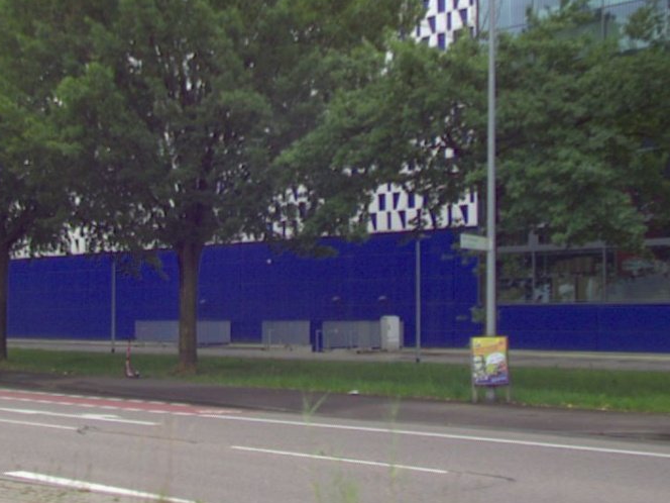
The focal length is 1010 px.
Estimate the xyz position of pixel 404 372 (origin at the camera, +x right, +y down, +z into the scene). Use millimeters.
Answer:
(1996, 3506, 30491)

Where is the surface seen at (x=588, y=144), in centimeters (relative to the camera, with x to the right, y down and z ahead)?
(497, -204, 2093)

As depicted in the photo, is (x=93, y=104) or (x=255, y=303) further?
(x=255, y=303)

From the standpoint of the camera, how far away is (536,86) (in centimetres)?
2170

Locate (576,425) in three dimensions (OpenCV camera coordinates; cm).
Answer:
(382, 273, 1672)

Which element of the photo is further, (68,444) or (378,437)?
(378,437)

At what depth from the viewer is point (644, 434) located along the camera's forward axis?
15137 mm

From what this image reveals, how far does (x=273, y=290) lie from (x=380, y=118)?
24.8 meters

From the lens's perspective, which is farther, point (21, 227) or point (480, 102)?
point (21, 227)

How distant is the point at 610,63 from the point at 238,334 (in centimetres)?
2908

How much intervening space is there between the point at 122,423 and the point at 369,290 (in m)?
27.7

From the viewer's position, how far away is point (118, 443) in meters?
12.3

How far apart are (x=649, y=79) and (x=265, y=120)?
845cm

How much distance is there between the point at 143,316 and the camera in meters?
51.5

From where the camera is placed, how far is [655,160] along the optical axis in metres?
24.3

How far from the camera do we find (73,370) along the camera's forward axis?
36.0 m

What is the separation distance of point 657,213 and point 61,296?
40.0m

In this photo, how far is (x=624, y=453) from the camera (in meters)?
13.0

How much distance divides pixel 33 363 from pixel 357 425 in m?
27.3

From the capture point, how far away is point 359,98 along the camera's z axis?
25.4 meters

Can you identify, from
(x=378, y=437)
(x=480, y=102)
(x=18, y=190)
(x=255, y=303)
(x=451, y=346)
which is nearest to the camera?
(x=378, y=437)

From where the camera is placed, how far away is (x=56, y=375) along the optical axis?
3282cm

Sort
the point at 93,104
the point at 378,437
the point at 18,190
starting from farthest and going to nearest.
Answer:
the point at 18,190, the point at 93,104, the point at 378,437
